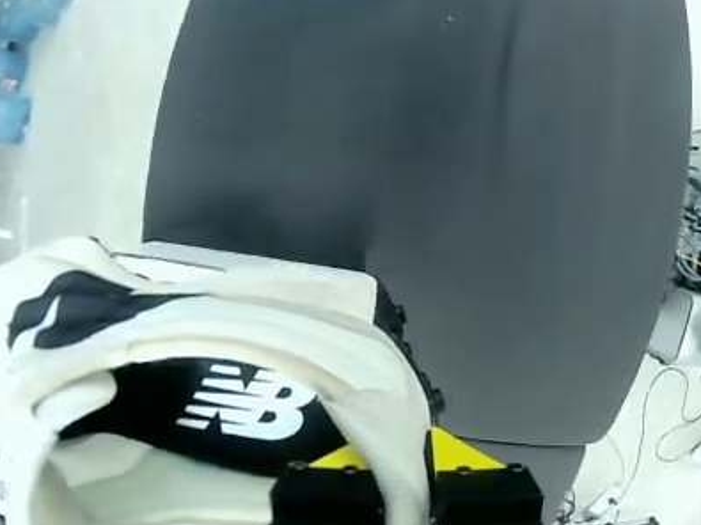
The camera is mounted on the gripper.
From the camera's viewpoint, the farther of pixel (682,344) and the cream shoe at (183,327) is pixel (682,344).
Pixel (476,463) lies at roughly 7.7 cm from the camera.
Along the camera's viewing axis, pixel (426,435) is 9.7 cm out.
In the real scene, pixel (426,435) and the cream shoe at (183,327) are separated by 7.7 cm, point to point.
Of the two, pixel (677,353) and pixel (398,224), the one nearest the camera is pixel (398,224).
